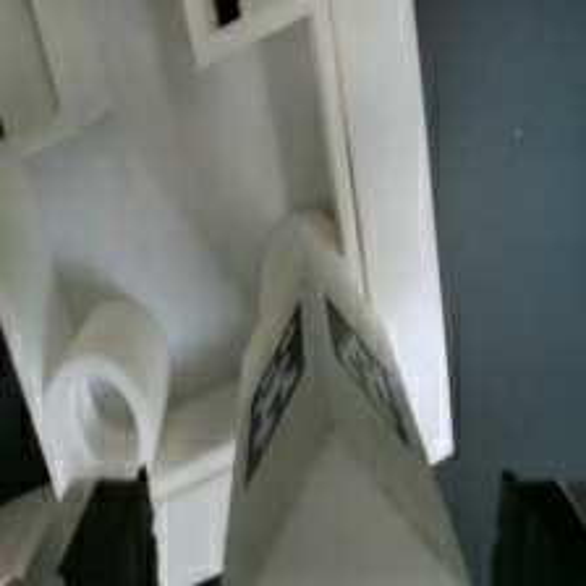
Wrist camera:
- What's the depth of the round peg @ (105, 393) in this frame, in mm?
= 153
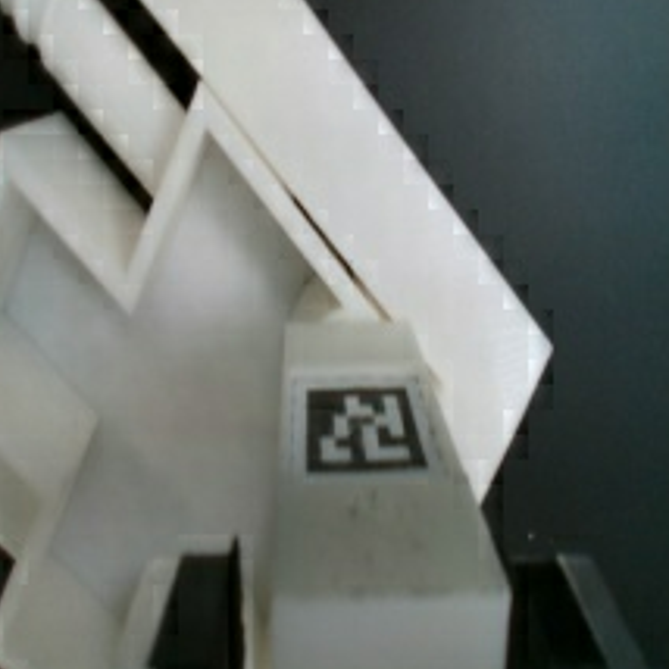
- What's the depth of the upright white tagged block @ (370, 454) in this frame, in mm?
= 83
